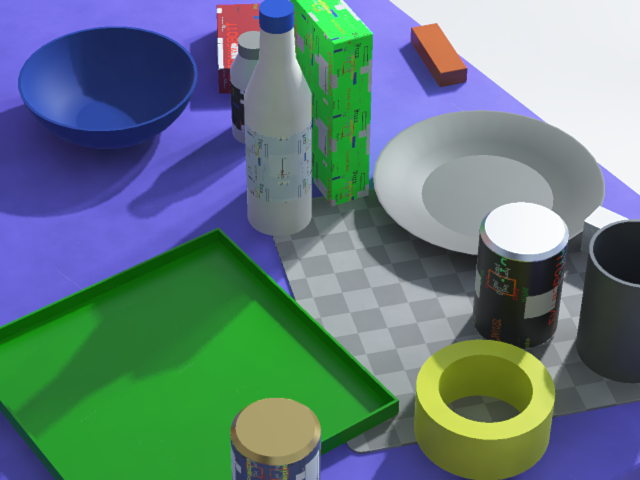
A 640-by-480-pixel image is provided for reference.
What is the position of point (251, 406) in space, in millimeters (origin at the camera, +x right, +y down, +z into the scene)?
(-50, 123, 1280)

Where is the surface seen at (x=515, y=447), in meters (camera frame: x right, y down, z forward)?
(0.153, 0.163, 1.365)

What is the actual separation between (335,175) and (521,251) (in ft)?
0.827

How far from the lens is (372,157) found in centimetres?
170.0

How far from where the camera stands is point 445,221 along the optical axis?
5.309 ft

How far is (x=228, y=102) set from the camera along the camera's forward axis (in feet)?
5.799

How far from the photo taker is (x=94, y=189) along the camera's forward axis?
166.2cm

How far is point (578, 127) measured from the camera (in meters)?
3.250

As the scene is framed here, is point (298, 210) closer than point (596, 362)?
No

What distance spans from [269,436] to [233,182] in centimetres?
46.0

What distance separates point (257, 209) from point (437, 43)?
335 millimetres

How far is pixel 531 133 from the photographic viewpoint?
5.571ft

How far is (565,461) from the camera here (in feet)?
4.604

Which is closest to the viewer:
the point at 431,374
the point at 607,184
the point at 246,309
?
the point at 431,374

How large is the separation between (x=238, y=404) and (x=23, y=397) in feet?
0.588

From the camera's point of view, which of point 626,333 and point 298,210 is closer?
point 626,333

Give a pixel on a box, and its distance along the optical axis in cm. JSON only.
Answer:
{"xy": [336, 94], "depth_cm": 155.5}

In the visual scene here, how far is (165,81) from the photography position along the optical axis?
176.0 centimetres
